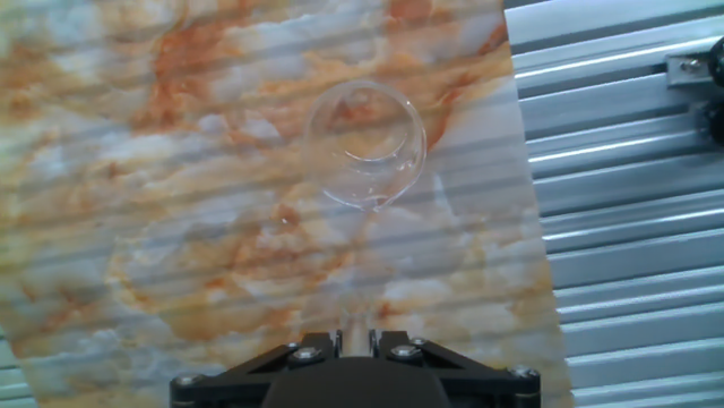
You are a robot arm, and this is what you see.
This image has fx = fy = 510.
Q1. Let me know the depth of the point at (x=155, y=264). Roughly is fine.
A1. 54 centimetres

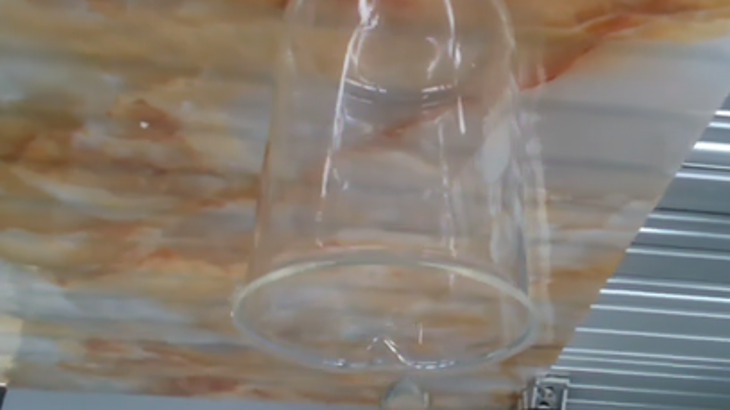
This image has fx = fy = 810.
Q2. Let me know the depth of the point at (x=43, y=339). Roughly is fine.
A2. 62 centimetres

